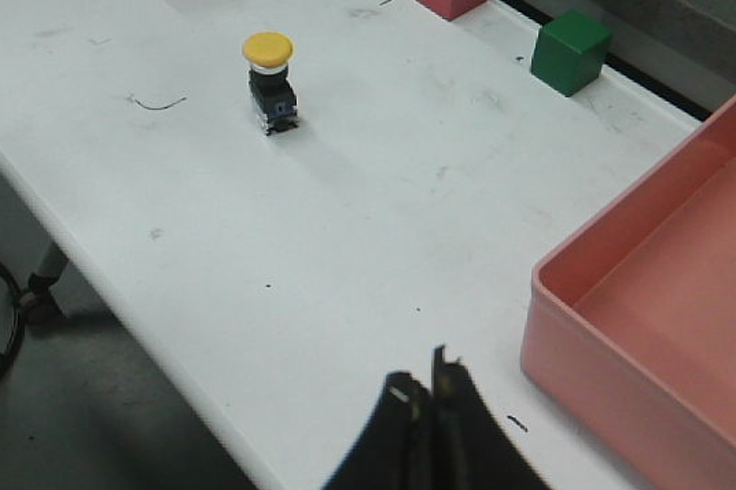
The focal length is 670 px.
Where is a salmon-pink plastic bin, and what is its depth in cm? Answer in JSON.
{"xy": [692, 320], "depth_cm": 47.8}
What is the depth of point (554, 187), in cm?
55.5
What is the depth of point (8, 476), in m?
1.11
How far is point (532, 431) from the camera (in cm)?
42.5
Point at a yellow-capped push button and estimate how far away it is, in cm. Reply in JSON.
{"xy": [265, 50], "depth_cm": 51.6}
